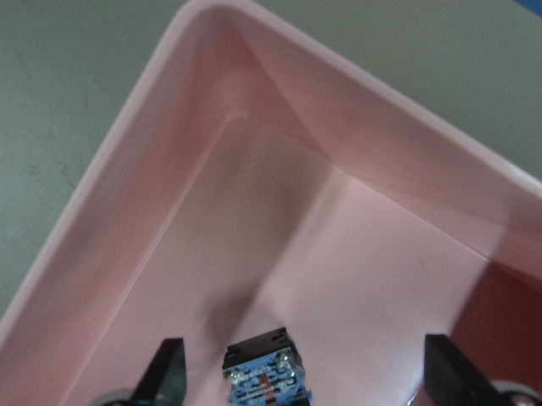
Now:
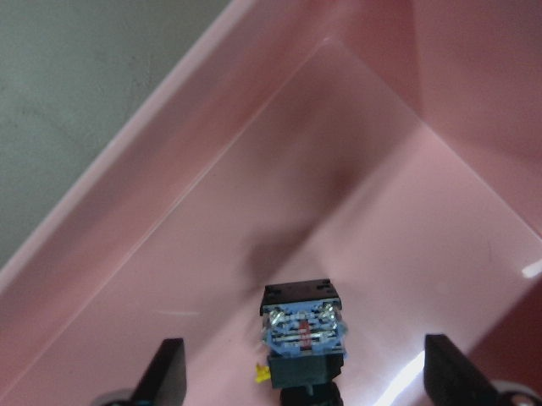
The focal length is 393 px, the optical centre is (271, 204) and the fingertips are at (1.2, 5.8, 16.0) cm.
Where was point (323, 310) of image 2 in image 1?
[279, 361]
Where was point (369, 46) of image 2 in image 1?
[267, 114]
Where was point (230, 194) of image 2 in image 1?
[178, 268]
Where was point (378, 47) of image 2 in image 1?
[274, 115]
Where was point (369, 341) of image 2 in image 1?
[336, 376]
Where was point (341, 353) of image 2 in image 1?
[305, 397]
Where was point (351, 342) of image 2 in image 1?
[318, 382]
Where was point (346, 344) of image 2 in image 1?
[311, 386]
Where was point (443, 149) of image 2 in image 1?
[362, 187]
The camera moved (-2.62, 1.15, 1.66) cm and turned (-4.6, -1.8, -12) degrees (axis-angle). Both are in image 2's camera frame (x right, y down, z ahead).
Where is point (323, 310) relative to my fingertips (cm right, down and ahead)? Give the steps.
In image 1: (279, 361)
Lens distortion: small
Corrected for the turn = (279, 361) rotated by (4.6, 1.8, 12) degrees = (262, 325)
Shift in x = 262 - 323 = -61 px
Pixels from centre = 262 - 271 = -9 px
Depth = (focal length * move right - pixels from centre * move ahead) / shift = (393 * (-2.62) - (-9) * 1.66) / (-61) = (-1029.66 - (-14.94)) / (-61) = -1014.72 / (-61) = 16.6 cm
Right of the camera = (x - centre x) * depth / focal length = (323 - 271) * 16.6 / 393 = 2.2 cm
Down from the camera = (y - centre y) * depth / focal length = (310 - 204) * 16.6 / 393 = 4.5 cm
Offset = (right, down, depth) - fingertips = (2.2, 4.5, 16.6) - (1.2, 5.8, 16.0) = (1.0, -1.3, 0.6) cm
Between the fingers? maybe
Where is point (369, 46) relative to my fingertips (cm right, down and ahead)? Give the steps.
In image 1: (267, 114)
Lens distortion: small
Corrected for the turn = (267, 114) rotated by (4.6, 1.8, 12) degrees = (302, 83)
Shift in x = 302 - 369 = -67 px
Pixels from centre = 302 - 271 = 31 px
Depth = (focal length * move right - pixels from centre * move ahead) / shift = (393 * (-2.62) - 31 * 1.66) / (-67) = (-1029.66 - 51.46) / (-67) = -1081.12 / (-67) = 16.1 cm
Right of the camera = (x - centre x) * depth / focal length = (369 - 271) * 16.1 / 393 = 4.0 cm
Down from the camera = (y - centre y) * depth / focal length = (46 - 204) * 16.1 / 393 = -6.5 cm
Offset = (right, down, depth) - fingertips = (4.0, -6.5, 16.1) - (1.2, 5.8, 16.0) = (2.8, -12.3, 0.1) cm
Between the fingers? no
